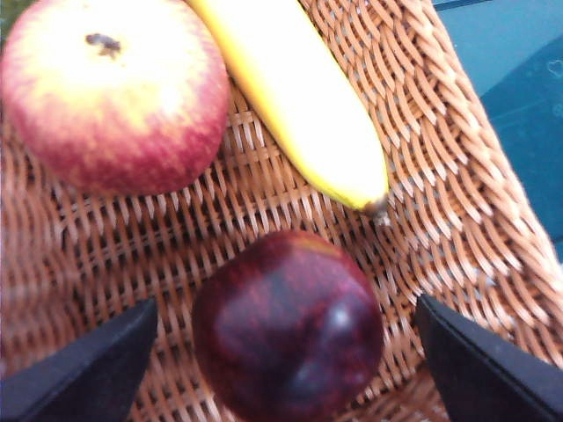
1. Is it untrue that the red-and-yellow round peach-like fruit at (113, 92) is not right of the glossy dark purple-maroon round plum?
no
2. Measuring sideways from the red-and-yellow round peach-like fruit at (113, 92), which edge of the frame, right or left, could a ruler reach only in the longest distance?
right
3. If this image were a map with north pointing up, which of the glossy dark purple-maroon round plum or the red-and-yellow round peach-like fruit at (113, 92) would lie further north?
the red-and-yellow round peach-like fruit
